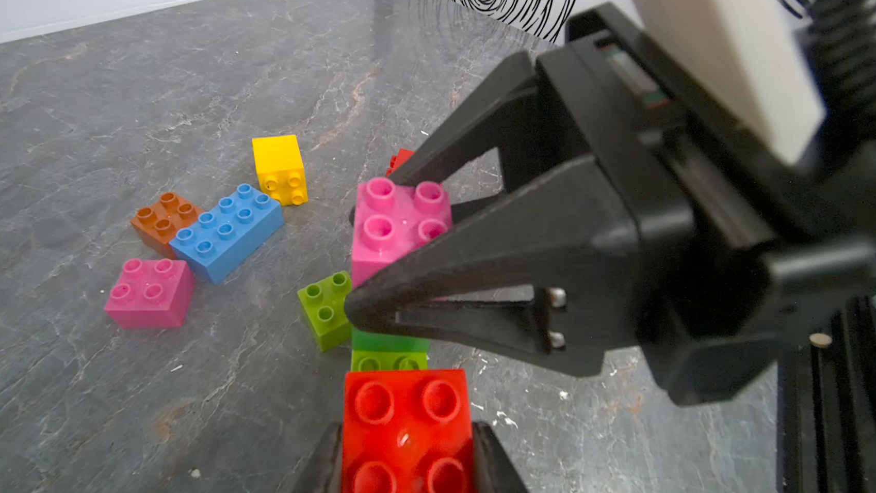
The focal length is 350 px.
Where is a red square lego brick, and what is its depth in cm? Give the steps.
Position in the image: (406, 420)
Opposite edges: (343, 451), (472, 444)
Apparent size = sqrt((472 - 343)^2 + (451 - 444)^2) = 129 px
Actual size: about 3.1 cm
Distance from the camera = focal length * actual size / apparent size = 350 * 3.1 / 129 = 8.4 cm
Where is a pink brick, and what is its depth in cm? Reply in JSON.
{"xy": [155, 287], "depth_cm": 19.0}
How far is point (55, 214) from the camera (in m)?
0.237
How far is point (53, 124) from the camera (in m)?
0.290
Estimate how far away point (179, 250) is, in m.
0.210
